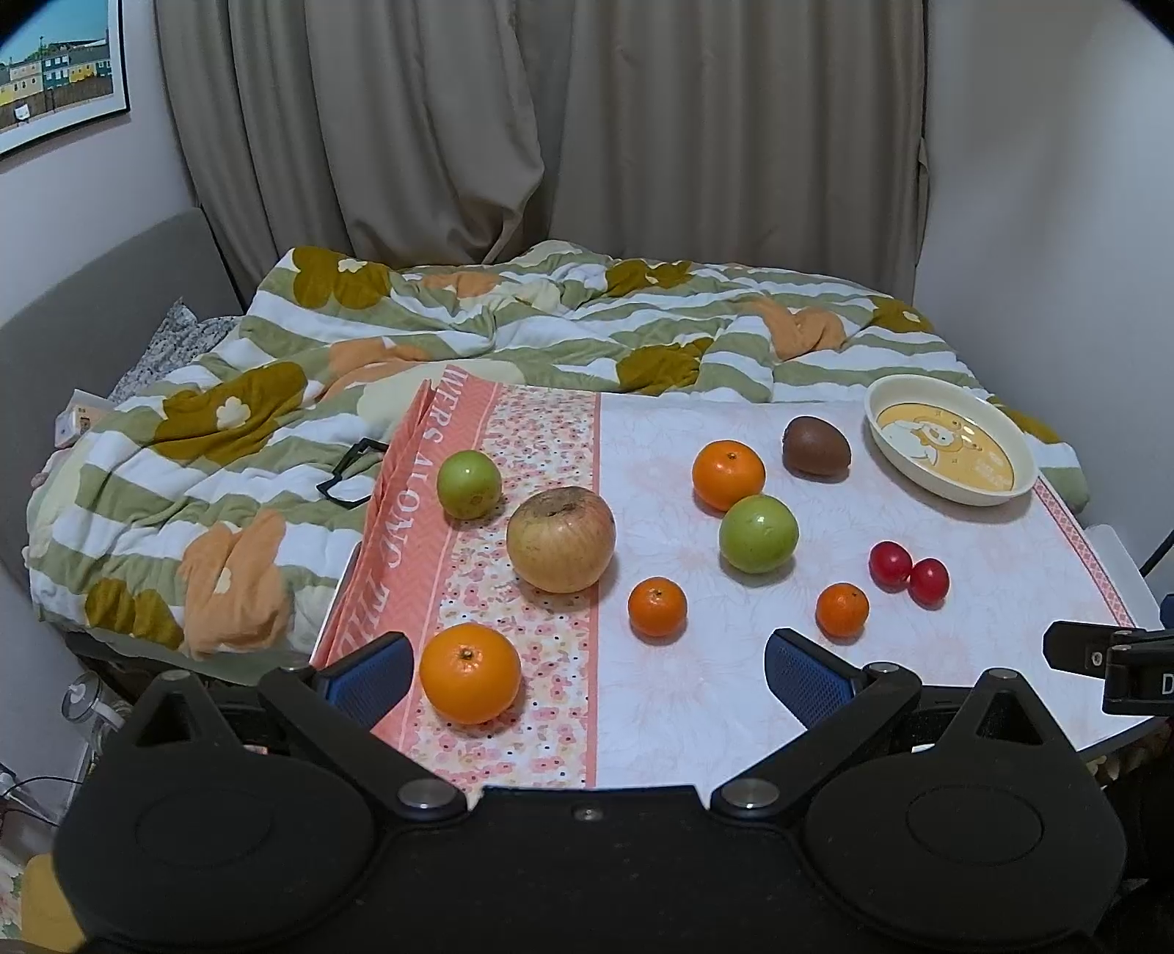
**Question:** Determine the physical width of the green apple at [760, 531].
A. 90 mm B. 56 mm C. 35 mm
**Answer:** B

